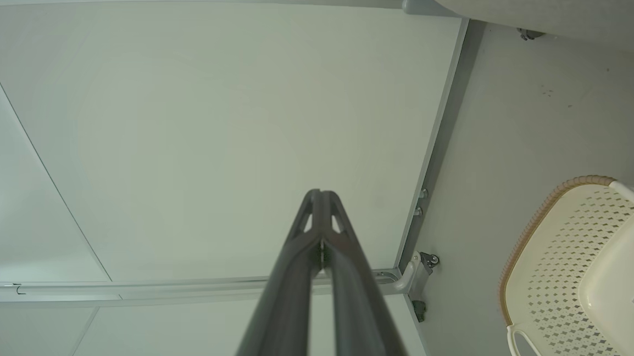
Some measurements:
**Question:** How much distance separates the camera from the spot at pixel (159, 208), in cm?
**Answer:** 88.3 cm

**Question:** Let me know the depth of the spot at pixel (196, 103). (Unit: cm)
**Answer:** 71.4 cm

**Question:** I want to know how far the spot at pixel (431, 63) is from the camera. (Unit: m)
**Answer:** 0.713 m

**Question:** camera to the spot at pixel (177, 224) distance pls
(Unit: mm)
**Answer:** 924 mm

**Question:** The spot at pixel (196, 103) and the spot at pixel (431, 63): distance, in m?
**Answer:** 0.636 m

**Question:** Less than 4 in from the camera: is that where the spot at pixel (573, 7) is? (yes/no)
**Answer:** no

